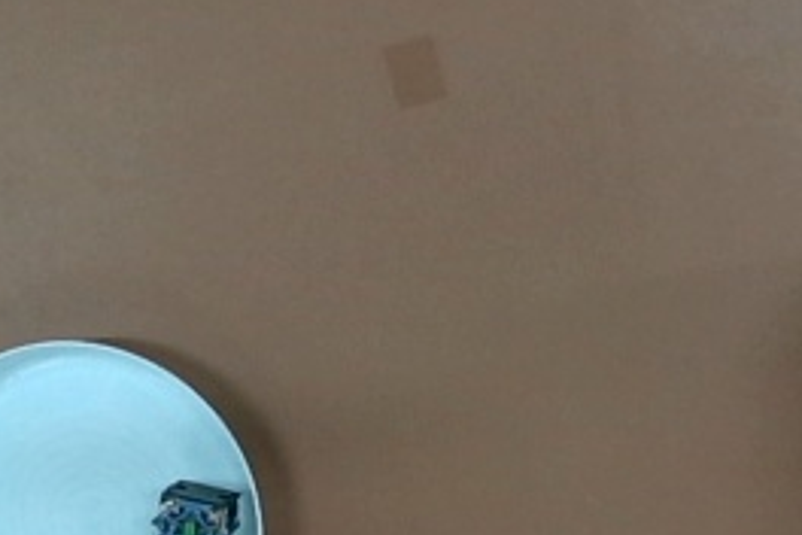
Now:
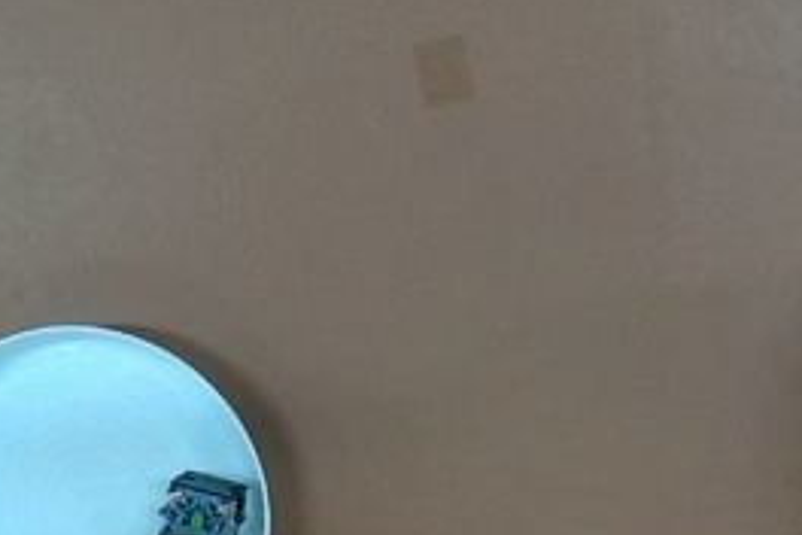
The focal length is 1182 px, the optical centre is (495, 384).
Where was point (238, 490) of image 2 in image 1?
[229, 498]
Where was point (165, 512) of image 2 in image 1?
[158, 522]
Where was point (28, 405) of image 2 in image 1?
[20, 421]
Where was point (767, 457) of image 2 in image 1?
[755, 444]
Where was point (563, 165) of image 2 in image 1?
[539, 160]
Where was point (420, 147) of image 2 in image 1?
[396, 148]
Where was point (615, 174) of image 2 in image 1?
[591, 167]
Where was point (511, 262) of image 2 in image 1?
[491, 260]
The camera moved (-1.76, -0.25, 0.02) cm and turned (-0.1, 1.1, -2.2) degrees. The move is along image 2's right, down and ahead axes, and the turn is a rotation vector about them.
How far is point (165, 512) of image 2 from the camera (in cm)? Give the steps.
Match in image 1: (158, 522)
Lens distortion: small
Corrected for the turn = (158, 522) rotated by (0.1, -1.1, 2.2) degrees = (128, 507)
Shift in x = 128 − 165 = -37 px
Pixels from centre = 128 − 495 = -367 px
Depth = (focal length × move right − pixels from centre × move ahead) ÷ shift = (1182 × (-1.76) − (-367) × 0.02) ÷ (-37) = (-2080.32 − (-7.34)) ÷ (-37) = -2072.98 ÷ (-37) = 56.0 cm
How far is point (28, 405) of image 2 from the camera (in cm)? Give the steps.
Match in image 1: (20, 421)
Lens distortion: small
Corrected for the turn = (20, 421) rotated by (0.1, -1.1, 2.2) degrees = (-8, 400)
Shift in x = -8 − 28 = -36 px
Pixels from centre = -8 − 495 = -503 px
Depth = (focal length × move right − pixels from centre × move ahead) ÷ shift = (1182 × (-1.76) − (-503) × 0.02) ÷ (-36) = (-2080.32 − (-10.06)) ÷ (-36) = -2070.26 ÷ (-36) = 57.5 cm
